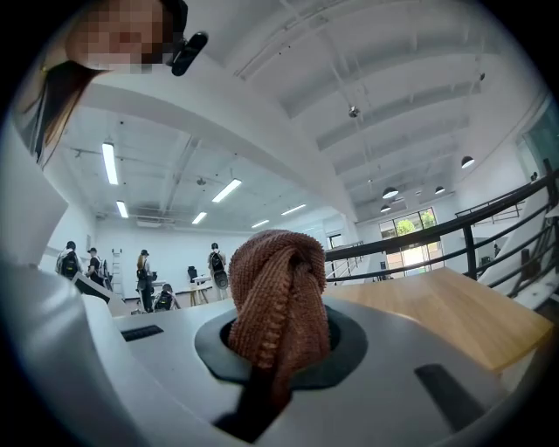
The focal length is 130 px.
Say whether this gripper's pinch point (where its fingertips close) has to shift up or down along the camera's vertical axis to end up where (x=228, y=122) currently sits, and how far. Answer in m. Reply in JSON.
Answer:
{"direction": "up", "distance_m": 1.020}

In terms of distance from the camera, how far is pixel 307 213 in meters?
6.830

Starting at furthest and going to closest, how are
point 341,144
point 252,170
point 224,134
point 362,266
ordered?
point 362,266 > point 252,170 > point 341,144 > point 224,134

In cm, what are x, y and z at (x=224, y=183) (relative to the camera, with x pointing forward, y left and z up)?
(404.8, 196.3, 137.9)

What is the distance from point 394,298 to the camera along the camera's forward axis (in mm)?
477

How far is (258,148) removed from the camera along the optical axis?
1.304 meters

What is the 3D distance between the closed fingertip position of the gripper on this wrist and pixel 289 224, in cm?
735.8

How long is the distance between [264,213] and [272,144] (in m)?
6.103

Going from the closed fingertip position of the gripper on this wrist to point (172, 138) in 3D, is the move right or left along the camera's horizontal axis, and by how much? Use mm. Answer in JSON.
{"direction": "left", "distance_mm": 2360}

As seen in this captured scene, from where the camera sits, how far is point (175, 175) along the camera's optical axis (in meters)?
3.112

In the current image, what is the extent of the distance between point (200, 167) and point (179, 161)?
0.605 meters

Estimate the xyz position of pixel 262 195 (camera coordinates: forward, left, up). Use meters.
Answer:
(5.765, 0.932, 1.312)

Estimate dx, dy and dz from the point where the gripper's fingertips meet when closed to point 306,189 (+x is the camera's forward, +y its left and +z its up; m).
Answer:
(2.314, -0.436, 0.740)

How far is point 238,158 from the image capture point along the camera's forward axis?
129.75 inches

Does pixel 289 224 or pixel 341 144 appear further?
pixel 289 224

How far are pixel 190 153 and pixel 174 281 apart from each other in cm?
554.4

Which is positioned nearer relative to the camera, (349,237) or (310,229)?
(349,237)

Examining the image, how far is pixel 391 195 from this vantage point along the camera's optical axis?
3.432 meters

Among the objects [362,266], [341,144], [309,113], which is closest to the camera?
[309,113]

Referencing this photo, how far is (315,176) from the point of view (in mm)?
2551

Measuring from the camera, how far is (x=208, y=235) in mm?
6574

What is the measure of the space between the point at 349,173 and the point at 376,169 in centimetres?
117.0

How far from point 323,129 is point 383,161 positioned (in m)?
2.827

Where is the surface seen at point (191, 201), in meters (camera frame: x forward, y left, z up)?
(4.777, 3.786, 1.000)

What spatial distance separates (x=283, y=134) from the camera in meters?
1.872

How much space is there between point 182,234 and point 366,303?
24.207ft

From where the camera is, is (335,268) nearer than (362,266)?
Yes
